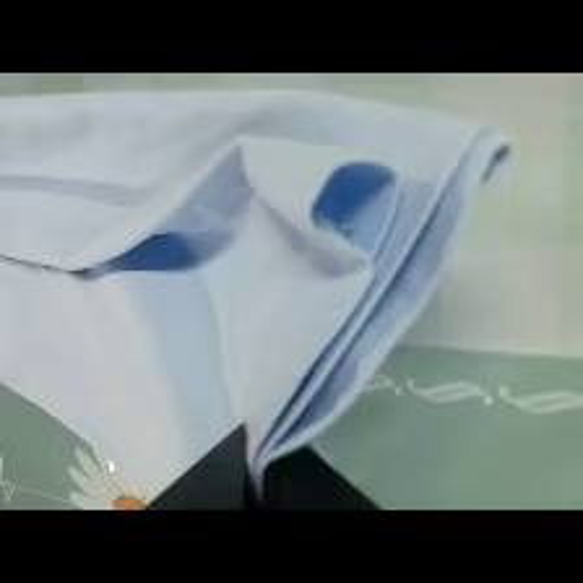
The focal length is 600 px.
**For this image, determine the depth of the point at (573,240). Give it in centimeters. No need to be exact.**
roughly 20 centimetres

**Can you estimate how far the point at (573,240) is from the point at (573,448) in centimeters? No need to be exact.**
roughly 8 centimetres

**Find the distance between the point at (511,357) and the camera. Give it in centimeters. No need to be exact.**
roughly 23 centimetres

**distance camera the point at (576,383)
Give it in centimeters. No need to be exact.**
roughly 22 centimetres

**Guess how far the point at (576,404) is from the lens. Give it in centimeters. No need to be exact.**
roughly 22 centimetres

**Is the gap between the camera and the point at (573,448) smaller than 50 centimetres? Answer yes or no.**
yes

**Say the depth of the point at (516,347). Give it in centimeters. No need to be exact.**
roughly 23 centimetres

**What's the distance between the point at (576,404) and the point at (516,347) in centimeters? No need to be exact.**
roughly 3 centimetres

